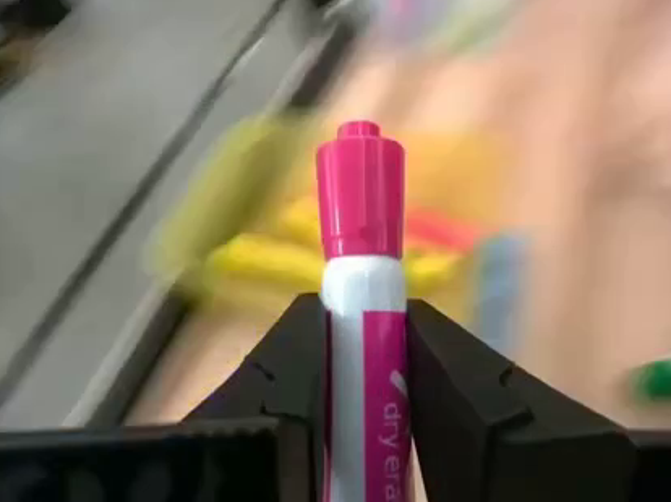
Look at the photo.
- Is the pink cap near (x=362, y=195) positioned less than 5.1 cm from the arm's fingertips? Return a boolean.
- true
